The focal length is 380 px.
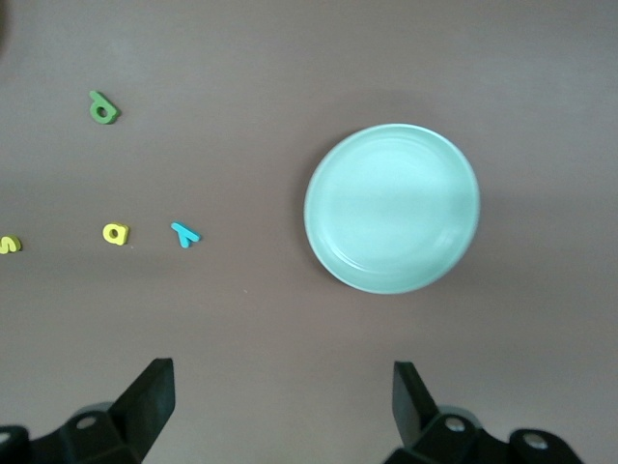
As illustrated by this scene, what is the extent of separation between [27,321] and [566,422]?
0.758m

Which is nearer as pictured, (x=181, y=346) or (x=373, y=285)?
(x=373, y=285)

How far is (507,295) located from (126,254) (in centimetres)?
48.6

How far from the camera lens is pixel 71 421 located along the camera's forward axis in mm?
106

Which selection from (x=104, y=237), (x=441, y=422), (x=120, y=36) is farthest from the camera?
(x=104, y=237)

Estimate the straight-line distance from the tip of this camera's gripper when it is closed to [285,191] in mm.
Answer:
297

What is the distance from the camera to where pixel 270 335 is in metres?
0.491

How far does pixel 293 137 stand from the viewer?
1.386ft

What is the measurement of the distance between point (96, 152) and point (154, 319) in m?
0.215

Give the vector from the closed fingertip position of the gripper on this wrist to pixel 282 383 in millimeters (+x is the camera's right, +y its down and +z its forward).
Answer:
(-29, 146, 347)

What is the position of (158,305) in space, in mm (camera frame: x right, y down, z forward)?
(-195, 92, 475)

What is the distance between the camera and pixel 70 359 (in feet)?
1.615

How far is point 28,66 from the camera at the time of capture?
1.294 ft

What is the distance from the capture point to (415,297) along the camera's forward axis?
0.481m

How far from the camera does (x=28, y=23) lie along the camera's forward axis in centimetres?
38.4

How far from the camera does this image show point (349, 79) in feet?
1.336

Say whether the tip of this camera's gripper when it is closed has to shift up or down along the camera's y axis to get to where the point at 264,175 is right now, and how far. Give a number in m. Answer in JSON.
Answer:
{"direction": "up", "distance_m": 0.127}

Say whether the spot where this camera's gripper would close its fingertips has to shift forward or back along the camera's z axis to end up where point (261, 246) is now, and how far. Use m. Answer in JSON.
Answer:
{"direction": "forward", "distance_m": 0.293}

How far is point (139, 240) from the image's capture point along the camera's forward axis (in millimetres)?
451

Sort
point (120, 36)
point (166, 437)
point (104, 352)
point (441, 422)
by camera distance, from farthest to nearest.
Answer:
1. point (166, 437)
2. point (104, 352)
3. point (120, 36)
4. point (441, 422)

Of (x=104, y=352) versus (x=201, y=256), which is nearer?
(x=201, y=256)

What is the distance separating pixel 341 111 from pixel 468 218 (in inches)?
7.55

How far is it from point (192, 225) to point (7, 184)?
8.48 inches

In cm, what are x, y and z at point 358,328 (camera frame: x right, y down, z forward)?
(6.2, 12.4, 49.1)

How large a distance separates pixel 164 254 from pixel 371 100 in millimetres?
304

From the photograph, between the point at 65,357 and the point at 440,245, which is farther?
the point at 65,357

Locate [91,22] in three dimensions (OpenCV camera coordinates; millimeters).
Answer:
(-229, -219, 385)
